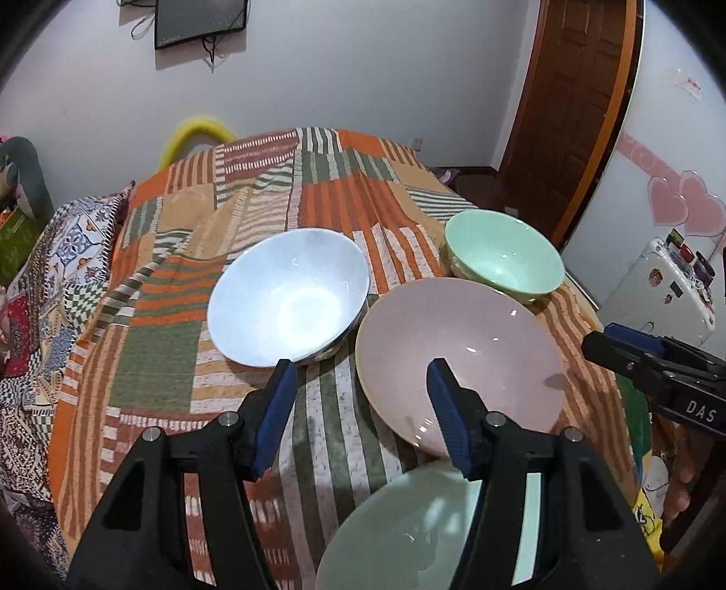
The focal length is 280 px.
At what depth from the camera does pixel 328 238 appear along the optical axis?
0.836 ft

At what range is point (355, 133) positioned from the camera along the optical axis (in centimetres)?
62.4

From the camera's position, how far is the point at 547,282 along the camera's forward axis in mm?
248

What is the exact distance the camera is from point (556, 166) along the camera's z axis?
1.441m

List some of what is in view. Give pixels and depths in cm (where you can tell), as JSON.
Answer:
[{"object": "pale green glazed plate", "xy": [409, 540]}, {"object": "white ceramic bowl", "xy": [291, 295], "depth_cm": 26.7}, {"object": "patchwork striped blanket", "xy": [182, 282], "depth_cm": 29.0}]

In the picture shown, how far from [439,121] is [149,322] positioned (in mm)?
1867

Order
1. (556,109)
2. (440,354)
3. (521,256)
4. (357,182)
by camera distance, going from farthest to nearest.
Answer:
1. (556,109)
2. (357,182)
3. (521,256)
4. (440,354)

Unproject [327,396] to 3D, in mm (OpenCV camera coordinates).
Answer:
(-26, 74, 191)

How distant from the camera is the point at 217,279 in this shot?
29.4 cm

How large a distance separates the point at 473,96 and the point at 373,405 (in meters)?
2.051

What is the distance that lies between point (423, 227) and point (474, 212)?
6.9 cm

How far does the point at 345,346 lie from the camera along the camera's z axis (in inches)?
8.74

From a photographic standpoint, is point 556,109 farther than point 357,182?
Yes

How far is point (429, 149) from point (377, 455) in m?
1.898

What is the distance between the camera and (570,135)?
4.042 feet

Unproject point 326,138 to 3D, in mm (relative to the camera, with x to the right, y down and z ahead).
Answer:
(-86, -357, 568)

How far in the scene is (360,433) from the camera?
17.5 cm
